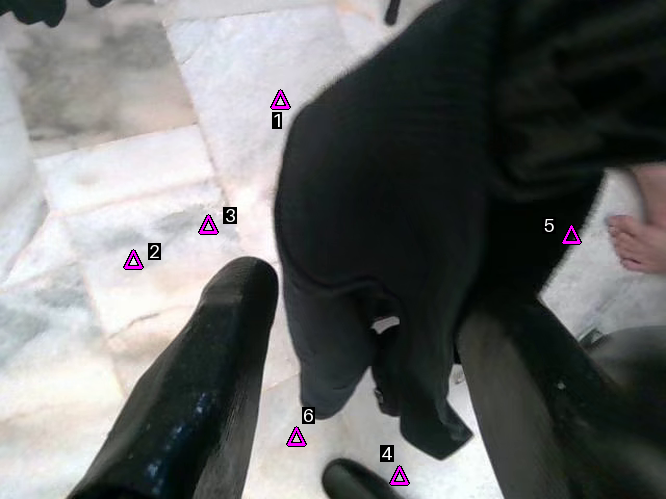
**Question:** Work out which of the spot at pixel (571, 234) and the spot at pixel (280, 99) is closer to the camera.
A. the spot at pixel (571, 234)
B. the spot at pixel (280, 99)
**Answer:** A.

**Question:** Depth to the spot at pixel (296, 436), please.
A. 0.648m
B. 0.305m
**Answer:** A.

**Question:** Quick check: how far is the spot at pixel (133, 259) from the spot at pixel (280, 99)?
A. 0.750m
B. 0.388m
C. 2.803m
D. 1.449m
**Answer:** B.

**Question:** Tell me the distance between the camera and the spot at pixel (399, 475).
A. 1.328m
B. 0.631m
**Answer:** B.

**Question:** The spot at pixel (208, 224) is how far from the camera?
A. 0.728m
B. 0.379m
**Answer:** A.

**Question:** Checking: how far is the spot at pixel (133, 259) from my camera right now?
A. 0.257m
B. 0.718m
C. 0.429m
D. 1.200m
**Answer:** B.

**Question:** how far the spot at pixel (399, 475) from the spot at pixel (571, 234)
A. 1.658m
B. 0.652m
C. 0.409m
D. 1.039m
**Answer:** B.

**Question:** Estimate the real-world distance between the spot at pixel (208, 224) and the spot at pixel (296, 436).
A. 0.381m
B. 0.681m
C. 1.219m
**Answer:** A.

